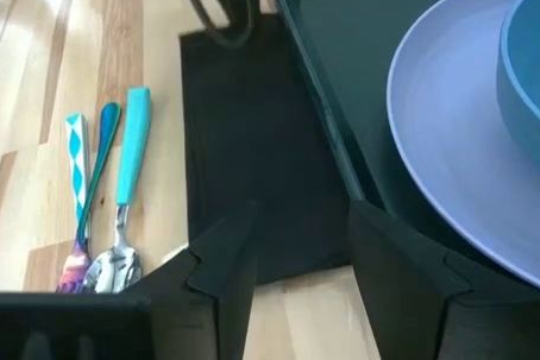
<question>How far is it from the fingertips to the black cloth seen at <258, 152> in cm? A rough figure will do. Digits only.</question>
<answer>18</answer>
<question>Gripper tips nearest to the white-and-teal striped handle seen at <76, 120> or the teal-handled utensil seen at <113, 275>?</question>
<answer>teal-handled utensil</answer>
<question>What is the current distance between the fingertips and the plain teal handle seen at <139, 96> in cm? A rough figure will do. Digits only.</question>
<answer>26</answer>
